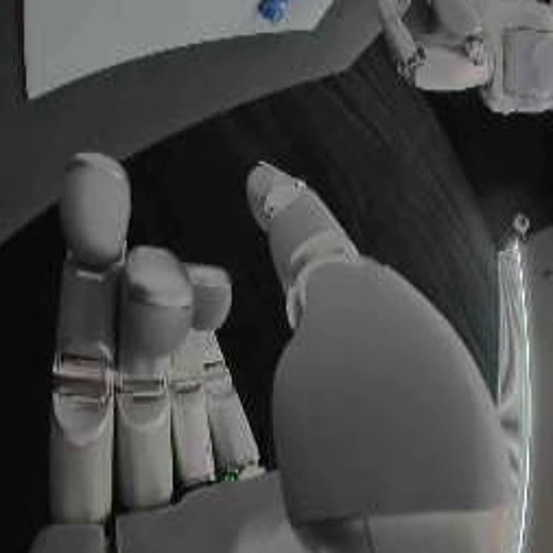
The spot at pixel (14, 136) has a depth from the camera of sixteen centimetres.
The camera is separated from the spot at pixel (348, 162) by one hundred fifty centimetres.
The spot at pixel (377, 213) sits one hundred fifty-three centimetres from the camera.
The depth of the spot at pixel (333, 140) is one hundred forty-seven centimetres.
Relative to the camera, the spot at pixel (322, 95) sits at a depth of one hundred fifty-four centimetres.
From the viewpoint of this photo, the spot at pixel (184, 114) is thirty-seven centimetres away.
